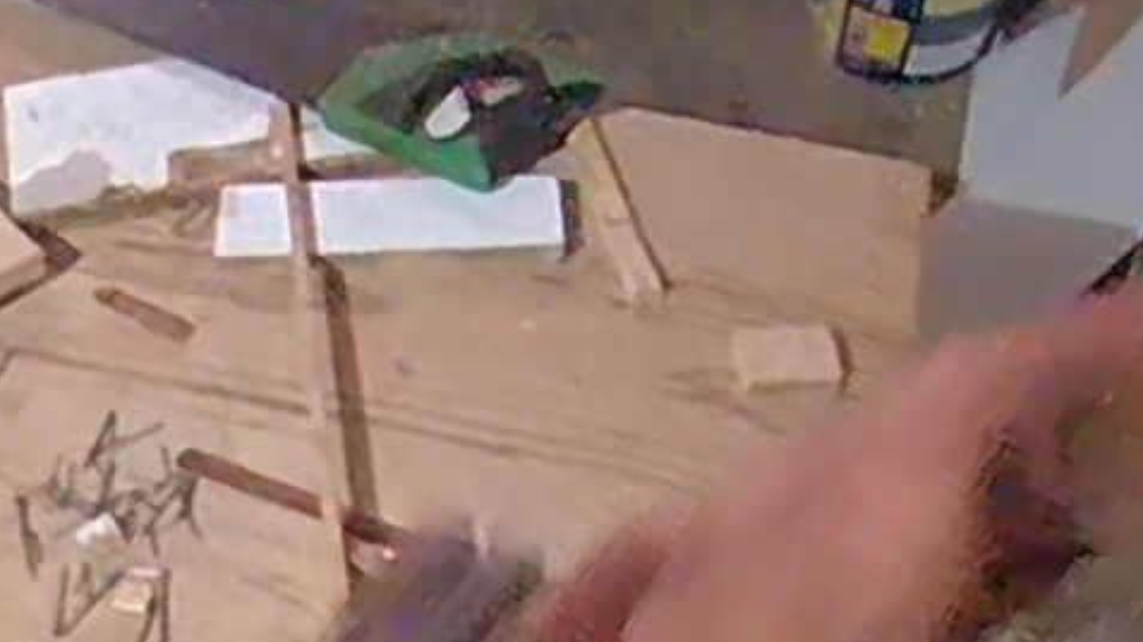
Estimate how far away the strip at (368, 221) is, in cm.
90.0
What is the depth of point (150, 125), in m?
0.931
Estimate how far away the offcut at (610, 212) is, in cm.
91.3
